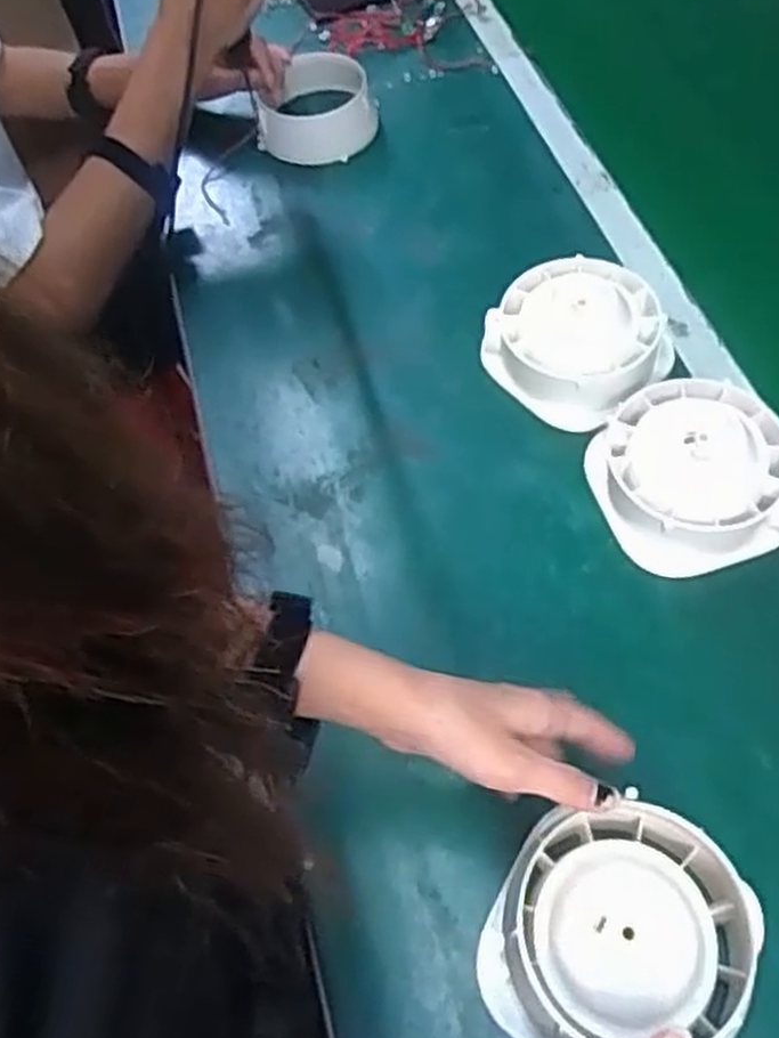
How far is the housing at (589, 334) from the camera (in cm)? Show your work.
Opposite edges: (506, 392), (648, 284)
Actual span ≈ 14.6 cm
Span in the image = sqrt((648 - 506)^2 + (392 - 284)^2) = 178 px
Focal length ≈ 910 px
Distance from the camera = focal length * actual span / span in the image = 910 * 14.6 / 178 = 74.6 cm
